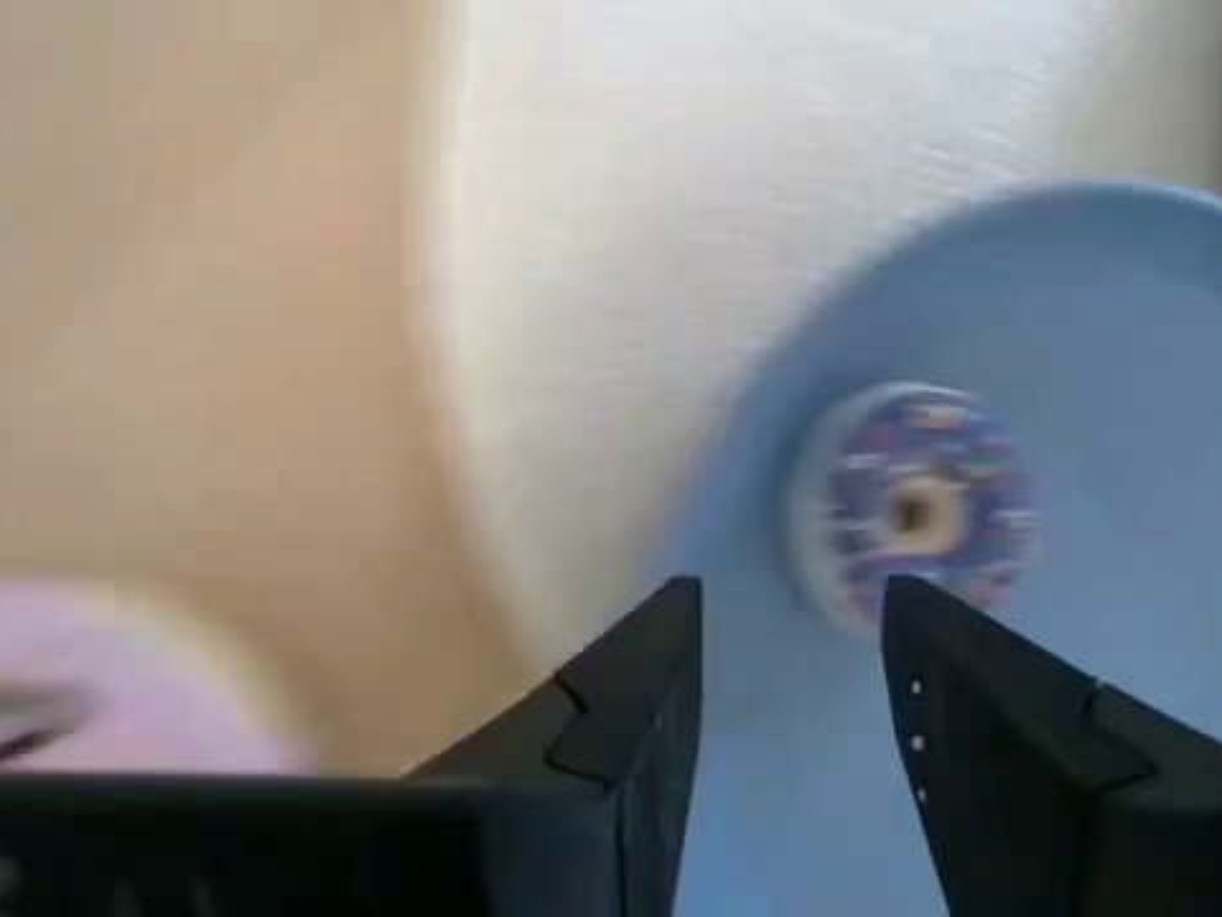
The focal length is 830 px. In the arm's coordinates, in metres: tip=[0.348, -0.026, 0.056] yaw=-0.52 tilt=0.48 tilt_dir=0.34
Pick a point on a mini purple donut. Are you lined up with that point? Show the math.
Mini purple donut: at (912, 505)
Going straight down, the gripper lands at: (666, 572)
Gap right in the picture ~ 0.049 m
Gap up in the picture ~ 0.012 m
Picture right, in the arm's axes = (cos(yaw), sin(yaw)) = (cos(-0.52), sin(-0.52)) = (0.868, -0.497)
Picture up, in the arm's axes = (-sin(yaw), cos(yaw)) = (0.497, 0.868)
Move = gap right * picture right + gap up * picture up = 0.049 * (0.868, -0.497) + 0.012 * (0.497, 0.868) = (0.048, -0.014) m
New position = tip + move = (0.348, -0.026) + (0.048, -0.014) = (0.396, -0.040) m
Length of the move = sqrt(0.048**2 + (-0.014)**2) = 0.050 m
Lined up (within 0.02 m)? 0.050 >= 0.02, so no
